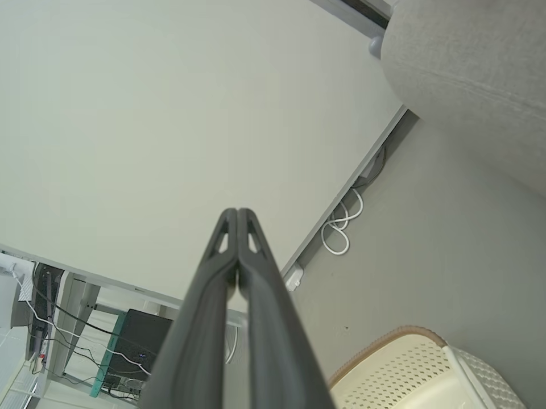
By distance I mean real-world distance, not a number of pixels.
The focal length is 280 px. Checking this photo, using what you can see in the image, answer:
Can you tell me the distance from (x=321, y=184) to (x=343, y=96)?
0.802 ft

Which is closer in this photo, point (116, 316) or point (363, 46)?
point (363, 46)

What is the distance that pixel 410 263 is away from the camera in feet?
2.15

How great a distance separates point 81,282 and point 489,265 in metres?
1.36

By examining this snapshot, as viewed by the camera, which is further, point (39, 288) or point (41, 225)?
point (39, 288)

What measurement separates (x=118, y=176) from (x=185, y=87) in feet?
1.01

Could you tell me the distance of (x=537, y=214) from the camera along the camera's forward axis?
48.0 cm

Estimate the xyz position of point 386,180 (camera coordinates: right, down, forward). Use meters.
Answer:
(0.316, -0.068, 0.822)

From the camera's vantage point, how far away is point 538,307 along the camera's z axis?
43.3 cm

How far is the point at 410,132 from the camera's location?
80.5 cm

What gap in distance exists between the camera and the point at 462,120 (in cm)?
30.0

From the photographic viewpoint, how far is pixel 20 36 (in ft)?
1.71

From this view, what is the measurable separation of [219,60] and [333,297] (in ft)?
2.29

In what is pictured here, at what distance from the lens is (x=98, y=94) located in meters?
0.61

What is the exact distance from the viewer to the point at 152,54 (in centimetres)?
59.0

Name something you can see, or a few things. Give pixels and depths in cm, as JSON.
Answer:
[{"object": "basket", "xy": [418, 369], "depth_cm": 48.8}]

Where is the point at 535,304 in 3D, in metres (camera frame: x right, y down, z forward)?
(0.388, 0.149, 0.438)

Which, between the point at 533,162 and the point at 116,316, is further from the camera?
the point at 116,316
